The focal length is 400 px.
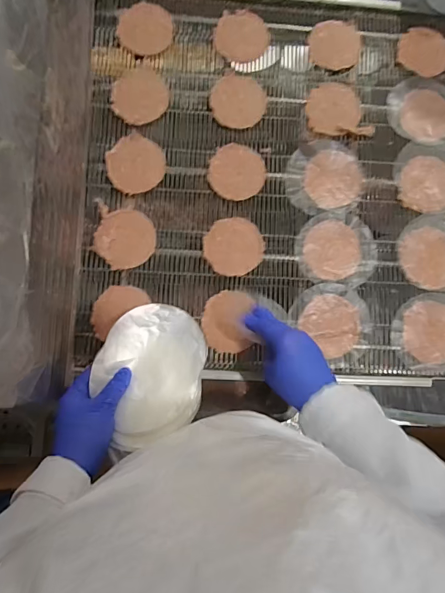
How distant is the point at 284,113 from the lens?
25.63 inches

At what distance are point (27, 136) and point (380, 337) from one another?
0.516 meters

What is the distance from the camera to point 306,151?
0.630 metres

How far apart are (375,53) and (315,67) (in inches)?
4.19

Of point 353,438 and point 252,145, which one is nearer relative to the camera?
point 353,438

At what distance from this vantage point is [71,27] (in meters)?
0.498

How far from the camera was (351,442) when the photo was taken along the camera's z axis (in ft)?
1.320

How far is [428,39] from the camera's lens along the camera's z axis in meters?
0.691

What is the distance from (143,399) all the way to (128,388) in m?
0.023

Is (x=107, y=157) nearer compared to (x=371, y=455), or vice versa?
(x=371, y=455)

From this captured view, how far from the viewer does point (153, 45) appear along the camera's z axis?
0.657 m

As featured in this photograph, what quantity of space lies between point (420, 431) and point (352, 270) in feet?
2.053

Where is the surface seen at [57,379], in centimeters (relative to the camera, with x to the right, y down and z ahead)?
(-19.3, 9.7, 46.5)

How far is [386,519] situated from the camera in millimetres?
181

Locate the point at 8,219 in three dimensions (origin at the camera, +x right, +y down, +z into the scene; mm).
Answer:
(-200, -71, 379)

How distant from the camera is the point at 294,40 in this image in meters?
0.675

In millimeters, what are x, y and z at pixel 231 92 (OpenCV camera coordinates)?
(15, -320, 648)

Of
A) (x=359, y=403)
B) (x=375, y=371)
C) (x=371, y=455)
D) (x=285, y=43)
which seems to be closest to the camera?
(x=371, y=455)

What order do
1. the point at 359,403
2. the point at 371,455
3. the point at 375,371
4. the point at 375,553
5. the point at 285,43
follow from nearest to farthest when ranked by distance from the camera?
1. the point at 375,553
2. the point at 371,455
3. the point at 359,403
4. the point at 375,371
5. the point at 285,43

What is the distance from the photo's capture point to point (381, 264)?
2.007 feet

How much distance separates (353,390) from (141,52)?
0.599 m

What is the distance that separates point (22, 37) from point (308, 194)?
1.343ft
